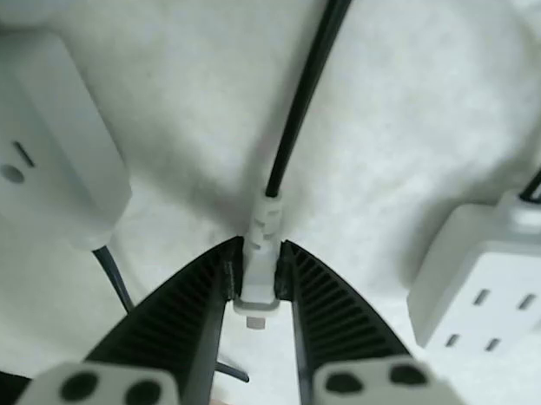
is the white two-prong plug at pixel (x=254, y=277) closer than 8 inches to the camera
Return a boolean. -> True
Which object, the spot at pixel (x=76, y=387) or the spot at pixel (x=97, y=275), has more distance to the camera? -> The spot at pixel (x=97, y=275)
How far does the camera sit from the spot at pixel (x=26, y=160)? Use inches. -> Around 3.4 inches
